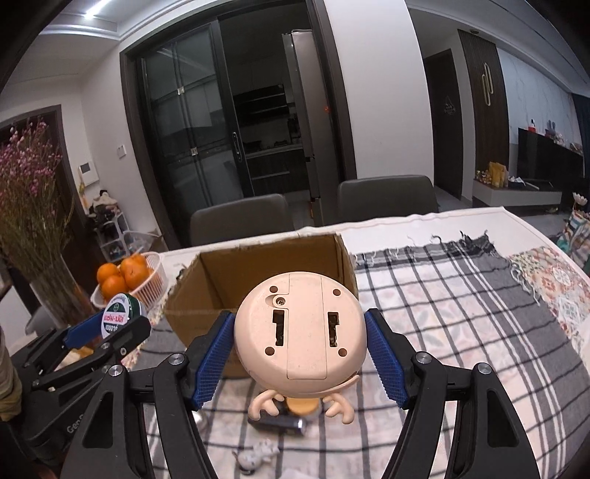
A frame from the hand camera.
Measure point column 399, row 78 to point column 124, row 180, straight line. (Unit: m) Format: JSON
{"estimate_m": 2.154}
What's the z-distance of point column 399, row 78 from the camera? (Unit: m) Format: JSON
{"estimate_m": 1.020}
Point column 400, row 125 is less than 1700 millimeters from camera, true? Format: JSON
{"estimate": true}
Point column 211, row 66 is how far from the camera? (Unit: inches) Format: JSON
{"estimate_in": 42.1}
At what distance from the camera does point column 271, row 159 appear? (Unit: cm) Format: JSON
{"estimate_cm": 314.0}
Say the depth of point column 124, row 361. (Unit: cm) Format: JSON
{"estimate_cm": 33.6}
